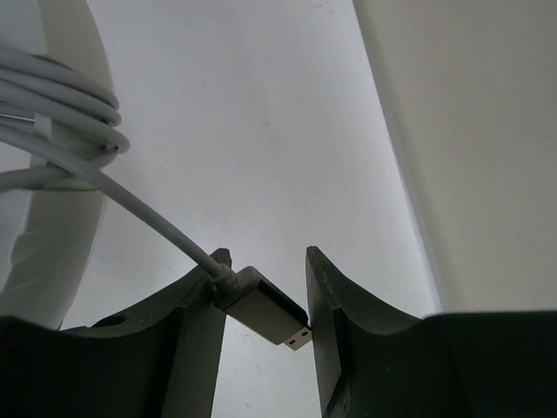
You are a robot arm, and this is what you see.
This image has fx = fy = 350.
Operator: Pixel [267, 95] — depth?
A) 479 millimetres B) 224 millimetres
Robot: A) 479 millimetres
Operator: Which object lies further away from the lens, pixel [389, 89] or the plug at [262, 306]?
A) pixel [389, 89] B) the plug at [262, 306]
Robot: A) pixel [389, 89]
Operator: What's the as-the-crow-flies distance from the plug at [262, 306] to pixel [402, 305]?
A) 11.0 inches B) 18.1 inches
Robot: B) 18.1 inches
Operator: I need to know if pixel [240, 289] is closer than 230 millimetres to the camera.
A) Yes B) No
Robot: A) Yes
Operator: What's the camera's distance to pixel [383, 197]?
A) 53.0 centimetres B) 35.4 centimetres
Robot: A) 53.0 centimetres
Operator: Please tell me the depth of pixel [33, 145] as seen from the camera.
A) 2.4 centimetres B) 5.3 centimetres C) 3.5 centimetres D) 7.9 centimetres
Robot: D) 7.9 centimetres
